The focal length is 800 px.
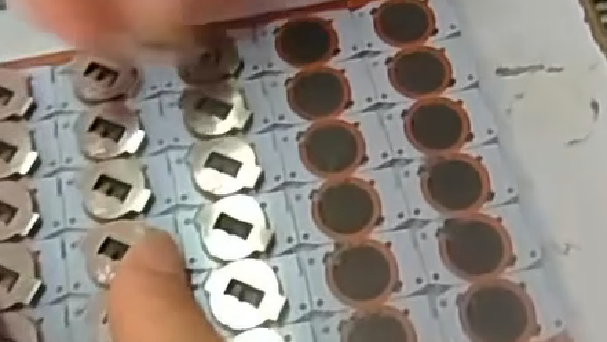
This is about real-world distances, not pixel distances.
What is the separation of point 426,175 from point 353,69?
40mm

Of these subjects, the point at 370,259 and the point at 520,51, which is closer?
the point at 370,259

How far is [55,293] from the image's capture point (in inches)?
8.30

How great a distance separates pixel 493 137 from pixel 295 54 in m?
0.063

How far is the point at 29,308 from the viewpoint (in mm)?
208

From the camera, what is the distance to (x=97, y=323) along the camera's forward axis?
207mm

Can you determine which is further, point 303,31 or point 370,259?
point 303,31

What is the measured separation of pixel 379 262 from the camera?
20.9cm

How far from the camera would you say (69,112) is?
23.3 centimetres

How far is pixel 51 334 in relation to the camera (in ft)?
0.676

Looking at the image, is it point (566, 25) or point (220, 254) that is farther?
point (566, 25)

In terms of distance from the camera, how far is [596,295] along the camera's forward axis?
8.06 inches

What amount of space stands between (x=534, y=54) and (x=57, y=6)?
136 millimetres

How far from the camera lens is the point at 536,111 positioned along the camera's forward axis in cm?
23.0

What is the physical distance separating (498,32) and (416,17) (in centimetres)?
2.6

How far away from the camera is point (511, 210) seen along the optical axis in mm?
212

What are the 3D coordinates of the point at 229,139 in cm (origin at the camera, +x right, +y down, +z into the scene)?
(-2.0, -0.9, 22.3)

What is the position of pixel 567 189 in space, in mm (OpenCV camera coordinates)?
(72, 5, 218)

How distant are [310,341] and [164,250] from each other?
0.043 meters

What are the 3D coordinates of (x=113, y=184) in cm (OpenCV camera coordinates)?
(-5.1, 0.3, 21.9)

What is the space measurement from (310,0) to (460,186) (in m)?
0.076
